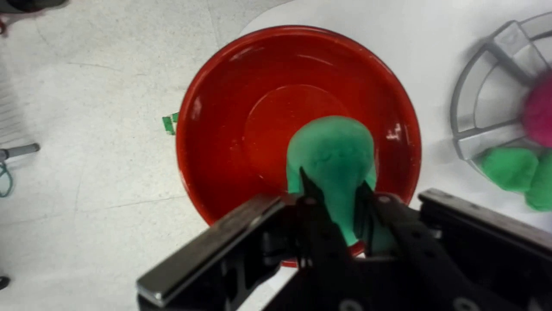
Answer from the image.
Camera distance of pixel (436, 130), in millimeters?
It's 238 millimeters away.
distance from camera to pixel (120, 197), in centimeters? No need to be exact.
About 90 centimeters from the camera.
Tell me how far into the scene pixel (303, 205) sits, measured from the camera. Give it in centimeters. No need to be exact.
Around 13 centimeters.
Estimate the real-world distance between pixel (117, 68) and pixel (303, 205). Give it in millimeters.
roughly 839 millimeters
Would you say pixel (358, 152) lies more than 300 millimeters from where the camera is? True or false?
False.
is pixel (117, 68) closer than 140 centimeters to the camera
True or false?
True.
